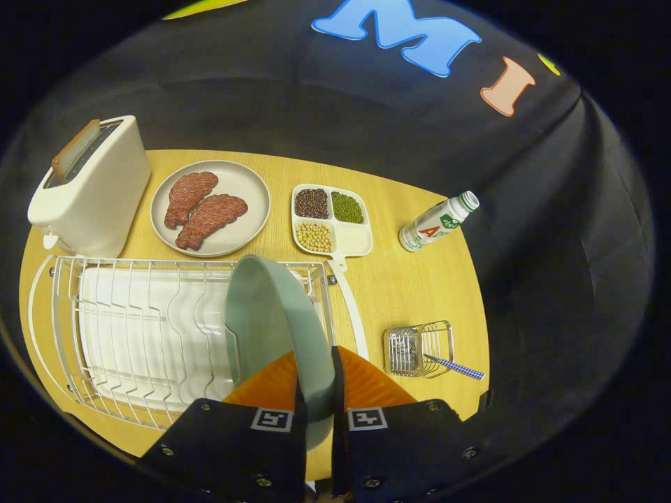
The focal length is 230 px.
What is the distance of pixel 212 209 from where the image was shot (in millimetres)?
327

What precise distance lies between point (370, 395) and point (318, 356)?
0.108 feet

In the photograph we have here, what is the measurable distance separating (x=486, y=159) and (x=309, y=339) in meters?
0.900

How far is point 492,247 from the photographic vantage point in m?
0.833

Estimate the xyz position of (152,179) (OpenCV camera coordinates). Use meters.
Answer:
(-0.353, -0.167, 0.318)

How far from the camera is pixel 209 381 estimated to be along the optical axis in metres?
0.223

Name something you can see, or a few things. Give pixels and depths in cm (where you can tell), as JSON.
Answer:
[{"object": "grey-green plate", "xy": [269, 314]}, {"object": "white dish rack", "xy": [137, 328], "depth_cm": 20.8}, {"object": "wooden table", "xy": [402, 280], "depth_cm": 45.5}, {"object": "small wire basket", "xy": [419, 346]}, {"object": "toaster", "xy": [95, 188]}, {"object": "bottle", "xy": [438, 221], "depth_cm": 39.8}]

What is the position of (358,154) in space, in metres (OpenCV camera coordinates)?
(0.067, -0.315, 0.595)

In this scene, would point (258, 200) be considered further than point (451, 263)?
No

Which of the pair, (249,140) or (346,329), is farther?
(249,140)

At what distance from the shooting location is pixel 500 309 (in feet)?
2.560

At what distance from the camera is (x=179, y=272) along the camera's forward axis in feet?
0.817

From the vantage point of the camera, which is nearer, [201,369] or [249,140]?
[201,369]

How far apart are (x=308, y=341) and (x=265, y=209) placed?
317 millimetres

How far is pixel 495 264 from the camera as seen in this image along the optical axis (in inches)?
33.09

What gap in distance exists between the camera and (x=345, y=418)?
0.061 meters

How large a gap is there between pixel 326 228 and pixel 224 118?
37.2 cm

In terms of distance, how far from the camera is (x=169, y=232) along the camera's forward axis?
0.289 metres
